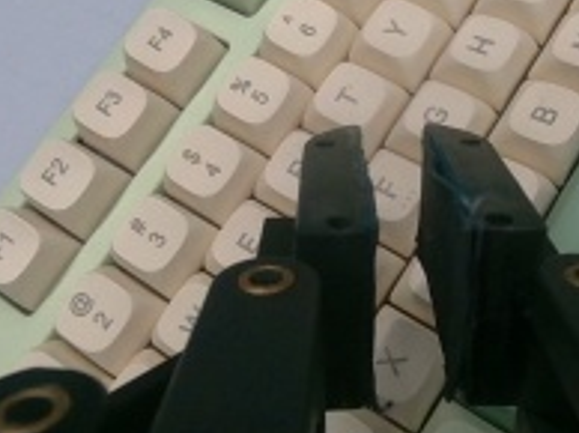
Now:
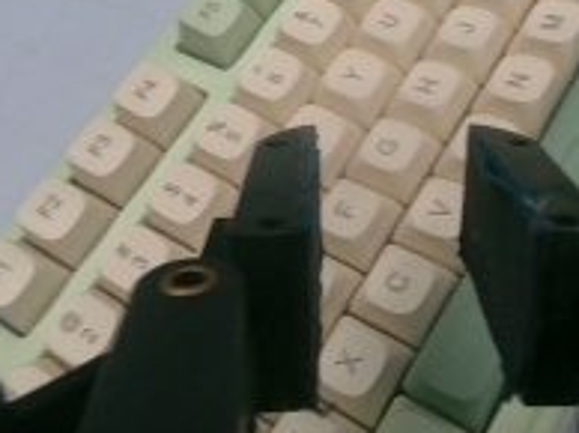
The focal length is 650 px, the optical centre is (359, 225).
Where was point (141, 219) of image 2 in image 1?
[157, 188]
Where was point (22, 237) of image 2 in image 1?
[24, 204]
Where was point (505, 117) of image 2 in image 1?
[568, 86]
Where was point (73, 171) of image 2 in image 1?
[79, 130]
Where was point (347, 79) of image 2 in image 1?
[389, 34]
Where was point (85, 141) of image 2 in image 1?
[92, 97]
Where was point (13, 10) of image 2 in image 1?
out of view
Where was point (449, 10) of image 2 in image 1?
out of view
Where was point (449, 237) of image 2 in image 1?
hidden
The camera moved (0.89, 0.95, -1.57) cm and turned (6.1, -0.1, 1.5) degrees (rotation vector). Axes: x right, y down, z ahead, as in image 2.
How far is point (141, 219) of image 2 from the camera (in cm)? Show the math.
Match in image 1: (157, 188)
Lens distortion: small
With the camera's turn undone = (157, 188) rotated by (-6.1, 0.1, -1.5) degrees = (158, 263)
Disparity in y = 263 - 219 = 44 px
Pixels from centre = 263 - 225 = 38 px
Depth = (focal length · move down - pixels from centre · move ahead) / disparity = (650 · 0.95 - 38 · (-1.57)) / 44 = (617.5 - (-59.66)) / 44 = 677.16 / 44 = 15.4 cm
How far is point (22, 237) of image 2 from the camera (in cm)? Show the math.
Match in image 1: (24, 204)
Lens distortion: small
With the camera's turn undone = (24, 204) rotated by (-6.1, 0.1, -1.5) degrees = (25, 282)
Disparity in y = 282 - 237 = 45 px
Pixels from centre = 282 - 225 = 57 px
Depth = (focal length · move down - pixels from centre · move ahead) / disparity = (650 · 0.95 - 57 · (-1.57)) / 45 = (617.5 - (-89.49)) / 45 = 706.99 / 45 = 15.7 cm
